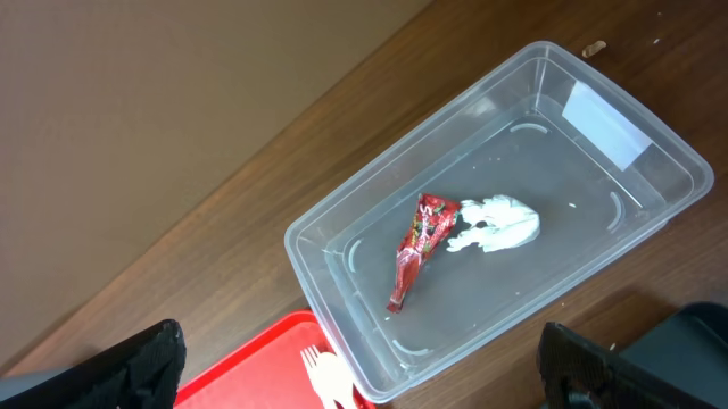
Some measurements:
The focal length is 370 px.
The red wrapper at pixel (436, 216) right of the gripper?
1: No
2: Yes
2: Yes
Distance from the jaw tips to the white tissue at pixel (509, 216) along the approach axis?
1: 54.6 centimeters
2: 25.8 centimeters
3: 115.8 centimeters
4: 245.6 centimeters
2: 25.8 centimeters
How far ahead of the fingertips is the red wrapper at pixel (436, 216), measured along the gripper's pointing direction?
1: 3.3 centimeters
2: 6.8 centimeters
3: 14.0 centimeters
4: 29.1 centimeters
4: 29.1 centimeters
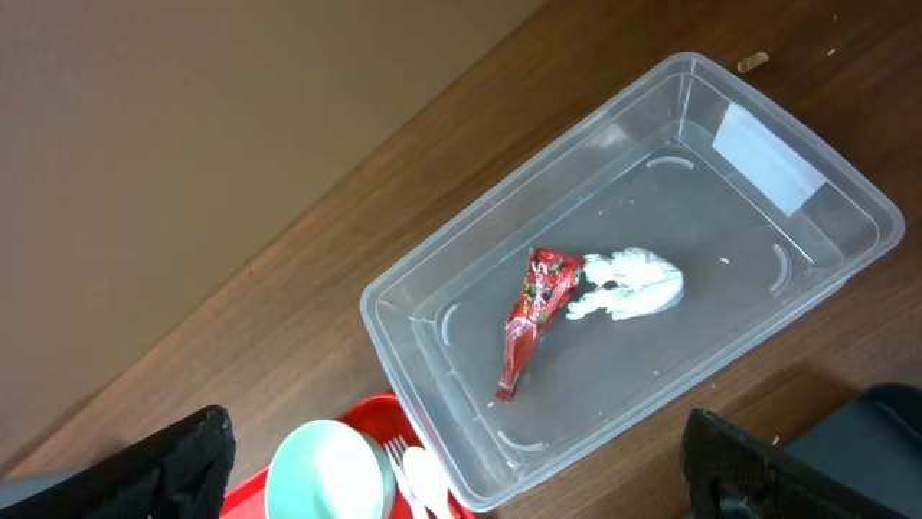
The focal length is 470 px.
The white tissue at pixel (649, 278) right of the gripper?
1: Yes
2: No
1: Yes
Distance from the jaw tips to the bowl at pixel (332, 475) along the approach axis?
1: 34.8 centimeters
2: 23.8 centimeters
2: 23.8 centimeters
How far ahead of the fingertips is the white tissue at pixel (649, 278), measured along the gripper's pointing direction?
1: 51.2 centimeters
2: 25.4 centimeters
2: 25.4 centimeters
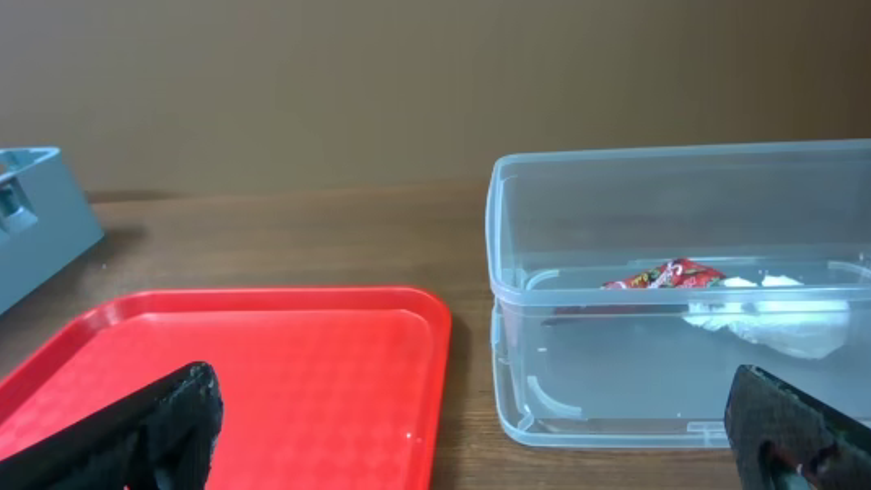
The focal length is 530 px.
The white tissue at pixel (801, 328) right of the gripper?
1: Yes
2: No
1: Yes
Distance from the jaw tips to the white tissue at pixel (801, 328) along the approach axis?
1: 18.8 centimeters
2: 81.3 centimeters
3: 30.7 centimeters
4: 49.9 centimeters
1: 18.8 centimeters
